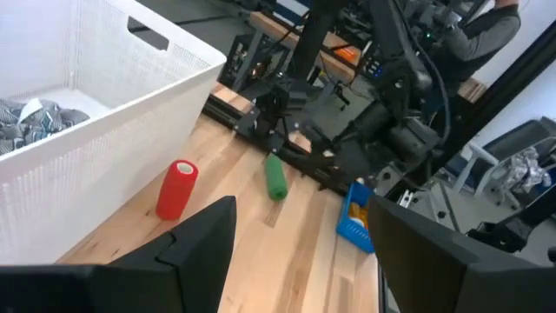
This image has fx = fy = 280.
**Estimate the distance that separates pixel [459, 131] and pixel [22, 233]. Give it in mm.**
About 700 mm

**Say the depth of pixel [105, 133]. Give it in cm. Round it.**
About 26 cm

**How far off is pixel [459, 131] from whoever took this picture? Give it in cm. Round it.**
About 58 cm

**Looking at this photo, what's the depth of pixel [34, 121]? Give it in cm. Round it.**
About 31 cm

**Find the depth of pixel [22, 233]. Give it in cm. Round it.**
About 24 cm

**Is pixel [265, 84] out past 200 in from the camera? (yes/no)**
No

